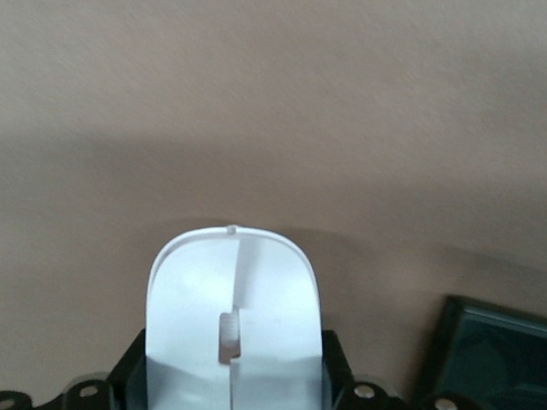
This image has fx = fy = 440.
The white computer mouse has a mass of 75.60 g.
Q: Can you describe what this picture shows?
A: A white computer mouse with a scroll wheel sits between black gripper parts at the bottom of the view, against a plain beige surface with a dark, framed object at the lower right.
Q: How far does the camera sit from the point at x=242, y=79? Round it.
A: Looks like 16 cm.
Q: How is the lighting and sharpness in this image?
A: The image is dim and a bit grainy, with soft shadows across the background.
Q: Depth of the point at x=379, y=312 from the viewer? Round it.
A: Looks like 17 cm.
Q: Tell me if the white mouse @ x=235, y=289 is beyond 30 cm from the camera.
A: Nope.
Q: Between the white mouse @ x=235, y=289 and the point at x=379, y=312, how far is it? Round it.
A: Straight line: 7 cm.
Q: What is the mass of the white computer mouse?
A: The white computer mouse has a mass of 75.60 g.
